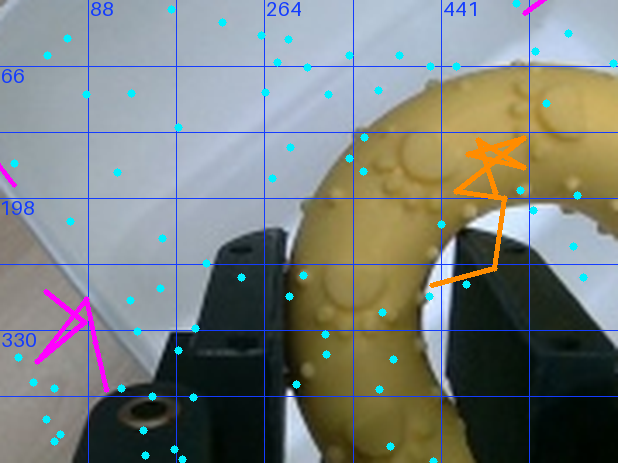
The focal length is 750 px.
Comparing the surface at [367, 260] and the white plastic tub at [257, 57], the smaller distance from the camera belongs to the surface at [367, 260].
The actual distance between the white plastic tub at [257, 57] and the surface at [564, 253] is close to 15.6 cm.
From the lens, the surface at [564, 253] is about 32.7 cm away.
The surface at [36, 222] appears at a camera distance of 16.3 cm.
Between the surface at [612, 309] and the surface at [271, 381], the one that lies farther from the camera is the surface at [612, 309].
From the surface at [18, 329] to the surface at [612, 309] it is 24.8 cm.
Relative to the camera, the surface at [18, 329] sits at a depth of 30.5 cm.
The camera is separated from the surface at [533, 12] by 35.7 cm.
